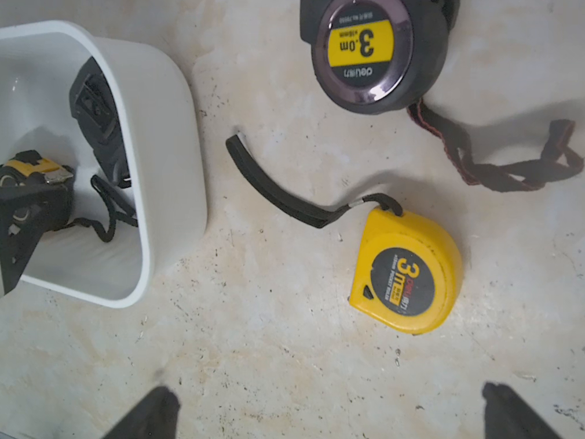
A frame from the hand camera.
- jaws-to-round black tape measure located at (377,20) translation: right 17 mm / up 67 mm / forward 112 mm
